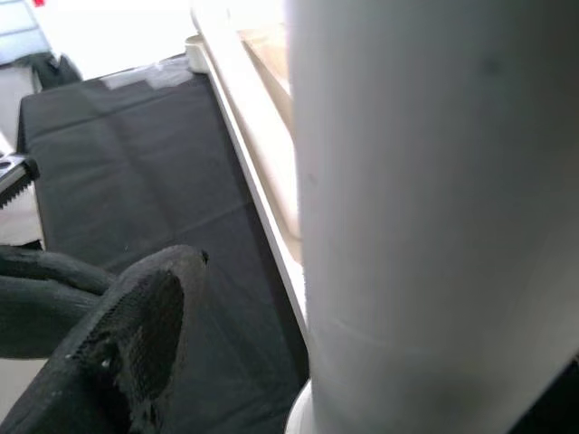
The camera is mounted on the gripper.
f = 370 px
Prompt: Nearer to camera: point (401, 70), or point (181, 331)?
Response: point (401, 70)

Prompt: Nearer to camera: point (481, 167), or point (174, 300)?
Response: point (481, 167)

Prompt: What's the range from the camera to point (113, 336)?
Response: 6.3 centimeters

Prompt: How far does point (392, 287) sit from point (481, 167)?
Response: 2.2 centimeters

